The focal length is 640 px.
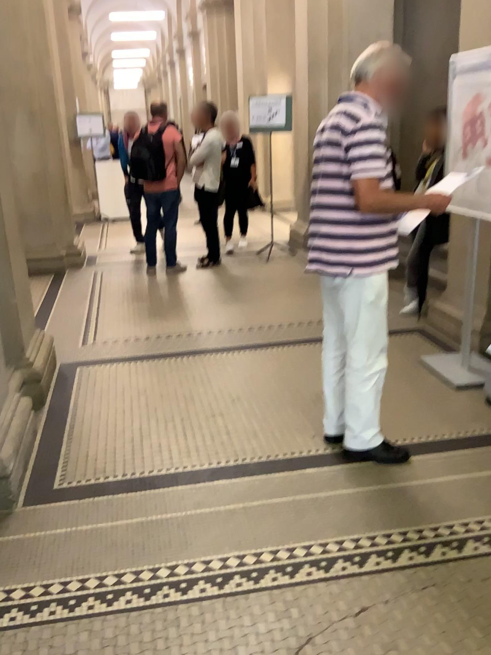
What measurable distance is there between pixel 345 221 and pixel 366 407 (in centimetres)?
84

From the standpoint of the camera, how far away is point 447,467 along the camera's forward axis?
286cm

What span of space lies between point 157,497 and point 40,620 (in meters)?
0.76

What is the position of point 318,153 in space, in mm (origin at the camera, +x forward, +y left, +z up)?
(2641, -304, 722)

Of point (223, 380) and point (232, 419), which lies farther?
point (223, 380)

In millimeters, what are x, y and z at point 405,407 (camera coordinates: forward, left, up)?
(3442, -860, -429)

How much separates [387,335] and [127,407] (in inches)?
76.5

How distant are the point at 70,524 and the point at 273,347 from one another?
220 cm

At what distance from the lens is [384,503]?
261cm

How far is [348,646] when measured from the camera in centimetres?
190

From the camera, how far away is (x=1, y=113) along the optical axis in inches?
142

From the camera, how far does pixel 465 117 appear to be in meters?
3.45

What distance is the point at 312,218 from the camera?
2.70 metres

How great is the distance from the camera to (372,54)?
2.68 m

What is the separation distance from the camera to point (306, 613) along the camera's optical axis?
2039mm

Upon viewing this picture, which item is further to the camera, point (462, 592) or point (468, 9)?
point (468, 9)

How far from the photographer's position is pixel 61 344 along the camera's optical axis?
15.2ft

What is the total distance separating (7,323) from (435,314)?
289 centimetres

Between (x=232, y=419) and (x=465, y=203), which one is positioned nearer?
(x=232, y=419)

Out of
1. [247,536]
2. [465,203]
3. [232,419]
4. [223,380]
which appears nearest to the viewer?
[247,536]

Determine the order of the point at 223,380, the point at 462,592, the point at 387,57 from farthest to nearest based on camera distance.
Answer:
the point at 223,380 > the point at 387,57 > the point at 462,592

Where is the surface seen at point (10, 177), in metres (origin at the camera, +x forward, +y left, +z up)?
(3.68, 1.37, 0.88)

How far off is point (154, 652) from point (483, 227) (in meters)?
2.80
